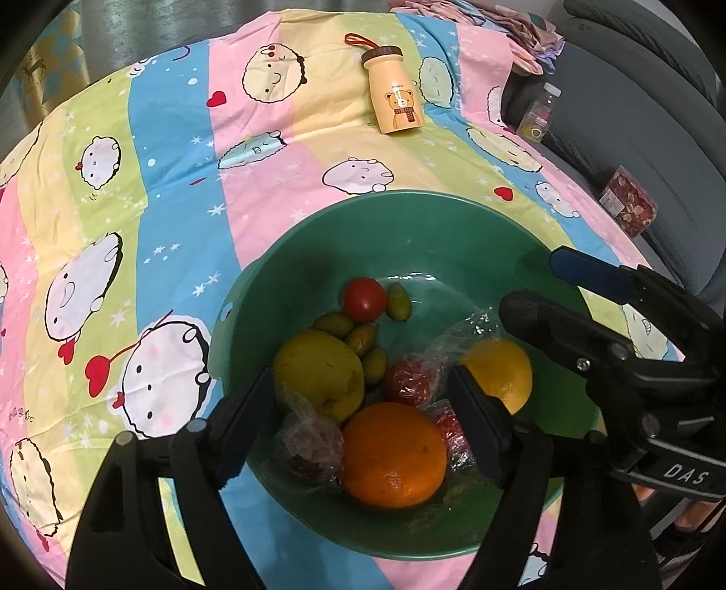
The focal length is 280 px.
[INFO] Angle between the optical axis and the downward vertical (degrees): 31 degrees
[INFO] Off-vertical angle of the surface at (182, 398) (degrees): 90 degrees
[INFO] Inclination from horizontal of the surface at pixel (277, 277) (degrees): 74 degrees
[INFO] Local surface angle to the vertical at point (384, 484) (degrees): 79 degrees
